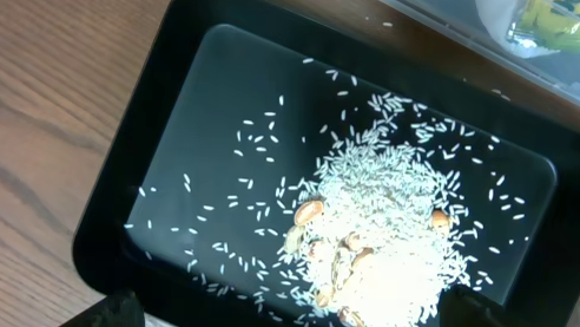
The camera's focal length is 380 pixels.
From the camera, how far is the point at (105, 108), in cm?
The point at (105, 108) sits about 25.6 cm away.

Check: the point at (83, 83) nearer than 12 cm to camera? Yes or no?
No.

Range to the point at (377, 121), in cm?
Around 24.9 cm.

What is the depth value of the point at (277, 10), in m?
0.218 m.

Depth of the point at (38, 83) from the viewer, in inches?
It's 10.1 in away.

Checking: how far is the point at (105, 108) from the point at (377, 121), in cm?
Roughly 18.1 cm in a straight line.

